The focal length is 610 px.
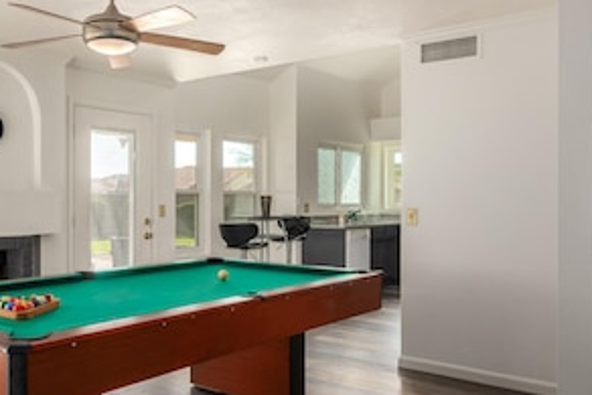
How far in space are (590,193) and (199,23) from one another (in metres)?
2.56

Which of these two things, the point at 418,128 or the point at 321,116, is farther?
the point at 321,116

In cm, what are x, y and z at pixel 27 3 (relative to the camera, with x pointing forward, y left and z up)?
(353, 164, 119)

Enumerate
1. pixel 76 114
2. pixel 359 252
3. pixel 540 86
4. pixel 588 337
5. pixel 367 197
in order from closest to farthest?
pixel 588 337
pixel 540 86
pixel 76 114
pixel 359 252
pixel 367 197

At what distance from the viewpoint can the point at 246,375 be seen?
372 centimetres

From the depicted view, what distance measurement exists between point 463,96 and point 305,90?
4444 millimetres

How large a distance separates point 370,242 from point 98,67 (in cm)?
437

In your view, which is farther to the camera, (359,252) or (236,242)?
(359,252)

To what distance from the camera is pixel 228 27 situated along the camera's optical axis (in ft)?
13.9

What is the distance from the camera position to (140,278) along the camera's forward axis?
11.4 ft

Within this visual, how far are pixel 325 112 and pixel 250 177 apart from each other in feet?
5.10

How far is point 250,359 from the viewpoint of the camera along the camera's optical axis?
371 cm

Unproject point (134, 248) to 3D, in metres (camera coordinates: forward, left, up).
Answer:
(5.72, 1.57, -0.49)

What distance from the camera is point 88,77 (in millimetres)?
5278

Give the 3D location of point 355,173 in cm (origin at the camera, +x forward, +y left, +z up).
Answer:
(988, -89, 39)

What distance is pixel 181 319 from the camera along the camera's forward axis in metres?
2.23

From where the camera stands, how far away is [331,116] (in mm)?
9176

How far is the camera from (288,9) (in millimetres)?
3883

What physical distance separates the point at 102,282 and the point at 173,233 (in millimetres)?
2850

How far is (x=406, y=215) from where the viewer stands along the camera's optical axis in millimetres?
4594

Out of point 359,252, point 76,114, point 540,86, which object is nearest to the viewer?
point 540,86

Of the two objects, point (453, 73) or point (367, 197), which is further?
point (367, 197)

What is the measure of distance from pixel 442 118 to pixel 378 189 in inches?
231
